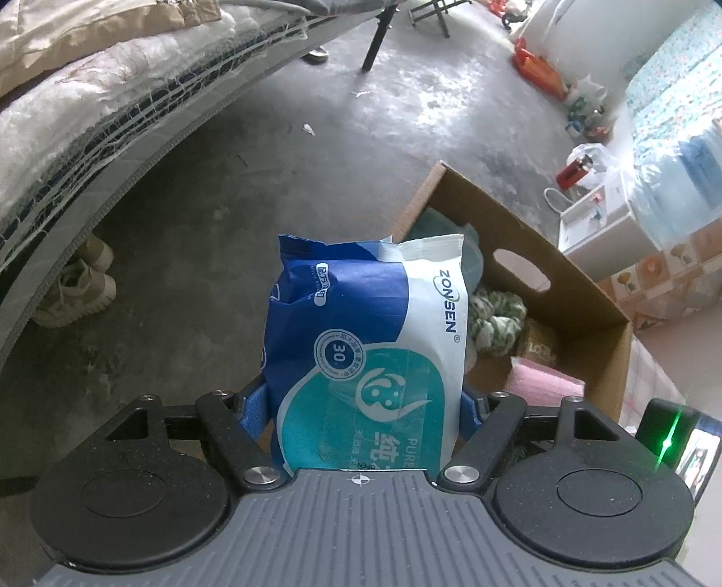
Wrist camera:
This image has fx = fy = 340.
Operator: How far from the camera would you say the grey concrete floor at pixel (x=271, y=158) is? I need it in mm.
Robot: I'd say 844 mm.
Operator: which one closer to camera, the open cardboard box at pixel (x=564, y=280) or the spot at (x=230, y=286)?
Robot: The open cardboard box at pixel (x=564, y=280), by the look of it.
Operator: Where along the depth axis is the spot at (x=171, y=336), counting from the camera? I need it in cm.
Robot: Looks like 63.5 cm.
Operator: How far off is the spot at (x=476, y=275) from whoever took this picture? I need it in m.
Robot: The spot at (x=476, y=275) sits about 0.318 m away.
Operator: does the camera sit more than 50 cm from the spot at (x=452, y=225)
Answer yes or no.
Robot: No.
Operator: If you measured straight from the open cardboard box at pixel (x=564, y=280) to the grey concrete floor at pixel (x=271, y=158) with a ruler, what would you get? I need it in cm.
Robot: That's roughly 79.2 cm.
